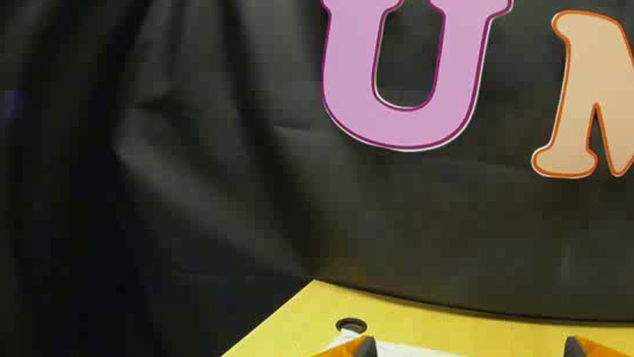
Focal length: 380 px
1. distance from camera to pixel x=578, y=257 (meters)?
roughly 0.481 m
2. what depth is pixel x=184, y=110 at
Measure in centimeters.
roughly 74.2 cm
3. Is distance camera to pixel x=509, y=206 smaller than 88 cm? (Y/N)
Y
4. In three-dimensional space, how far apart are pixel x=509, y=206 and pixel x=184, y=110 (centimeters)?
roughly 66.4 cm
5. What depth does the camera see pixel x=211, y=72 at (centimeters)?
roughly 71.5 cm
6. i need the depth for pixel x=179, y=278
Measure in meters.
roughly 0.796 m
